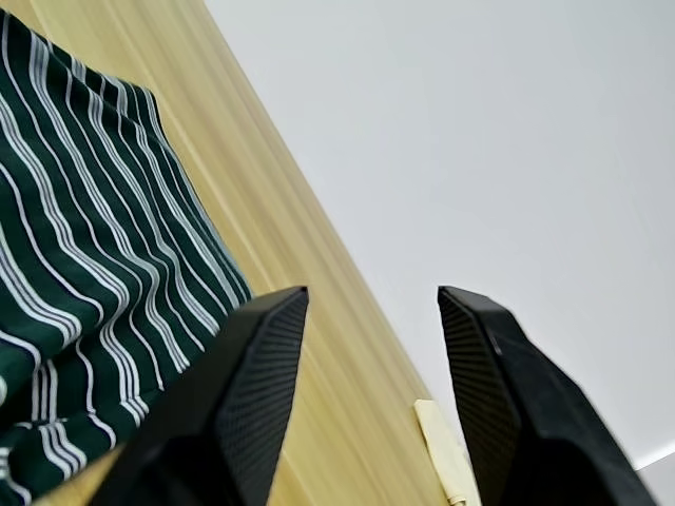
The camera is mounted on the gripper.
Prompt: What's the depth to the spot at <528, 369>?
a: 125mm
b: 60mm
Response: b

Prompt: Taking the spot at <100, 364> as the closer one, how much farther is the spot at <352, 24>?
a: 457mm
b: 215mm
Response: a

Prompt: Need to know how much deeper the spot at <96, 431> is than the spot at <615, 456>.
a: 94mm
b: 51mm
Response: a

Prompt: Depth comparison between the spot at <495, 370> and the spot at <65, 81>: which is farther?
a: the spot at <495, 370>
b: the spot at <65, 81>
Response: b

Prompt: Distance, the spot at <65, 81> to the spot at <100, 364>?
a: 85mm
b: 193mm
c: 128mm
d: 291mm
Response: b

